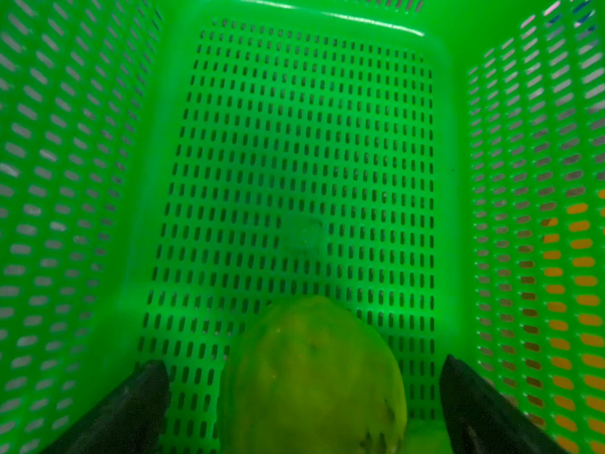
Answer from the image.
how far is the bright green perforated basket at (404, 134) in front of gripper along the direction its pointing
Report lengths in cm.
~14.8 centimeters

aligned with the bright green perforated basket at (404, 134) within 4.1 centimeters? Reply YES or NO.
NO

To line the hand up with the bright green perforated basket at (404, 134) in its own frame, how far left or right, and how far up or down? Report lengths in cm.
right by 6.9 centimeters, up by 4.1 centimeters

